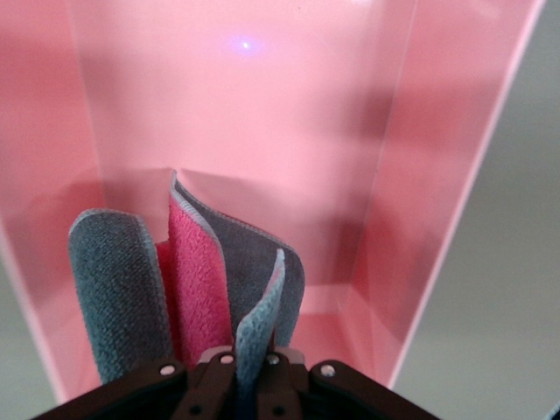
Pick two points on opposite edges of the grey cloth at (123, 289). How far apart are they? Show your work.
Real size ≈ 3.9 cm
Opposite edges: (79, 300), (162, 281)
Size in pixels = sqrt((162 - 79)^2 + (300 - 281)^2) = 85 px
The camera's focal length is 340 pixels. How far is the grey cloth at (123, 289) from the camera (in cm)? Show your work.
Distance = focal length * real size / size in pixels = 340 * 3.9 / 85 = 15.6 cm
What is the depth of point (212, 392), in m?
0.095
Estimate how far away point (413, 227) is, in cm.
22.1
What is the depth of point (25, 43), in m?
0.175
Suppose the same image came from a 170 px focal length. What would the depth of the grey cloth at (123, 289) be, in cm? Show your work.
Distance = focal length * real size / size in pixels = 170 * 3.9 / 85 = 7.8 cm
